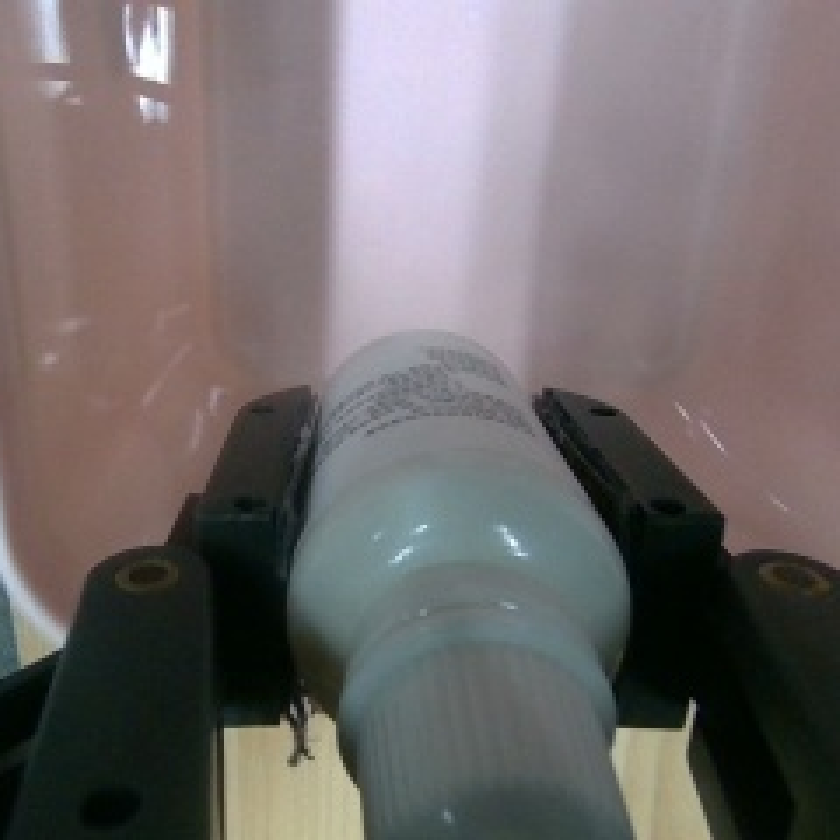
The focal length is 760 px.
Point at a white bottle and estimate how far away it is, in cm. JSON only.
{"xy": [460, 586], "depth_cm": 6.4}
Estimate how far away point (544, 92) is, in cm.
19.9
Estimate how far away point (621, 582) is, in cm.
7.2
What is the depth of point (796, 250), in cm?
20.0
